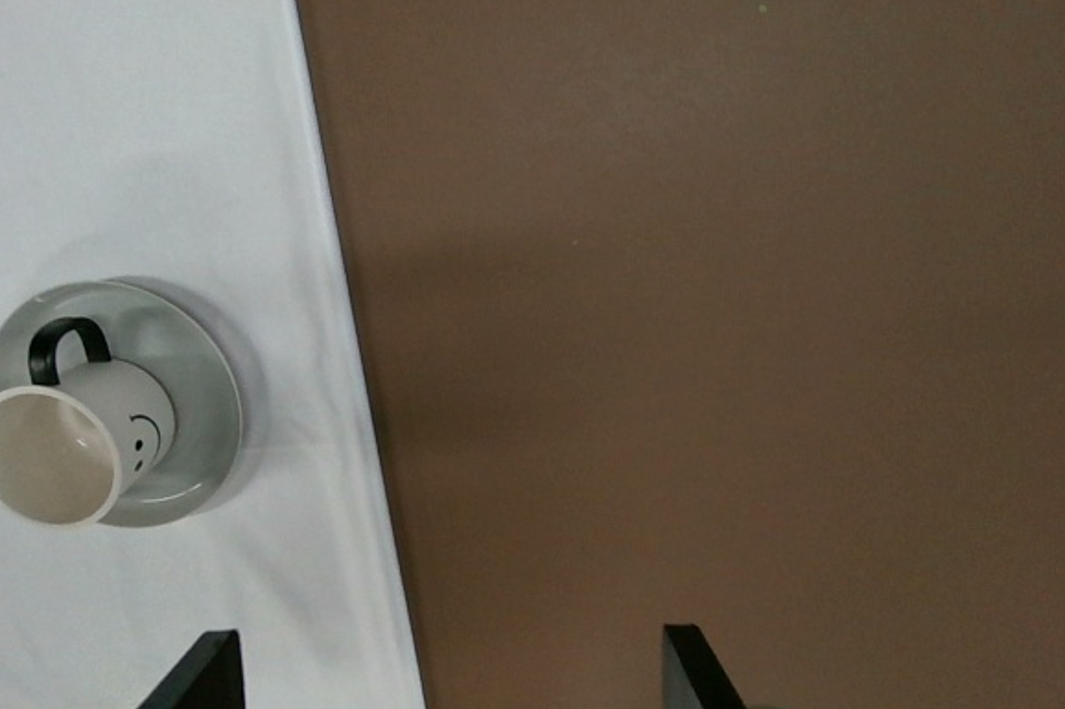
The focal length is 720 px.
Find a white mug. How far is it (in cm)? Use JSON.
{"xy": [63, 442], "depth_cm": 52.1}
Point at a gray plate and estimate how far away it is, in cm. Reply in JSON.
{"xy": [150, 332], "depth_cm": 49.5}
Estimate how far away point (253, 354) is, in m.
0.50
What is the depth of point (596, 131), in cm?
44.9
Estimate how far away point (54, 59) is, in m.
0.45
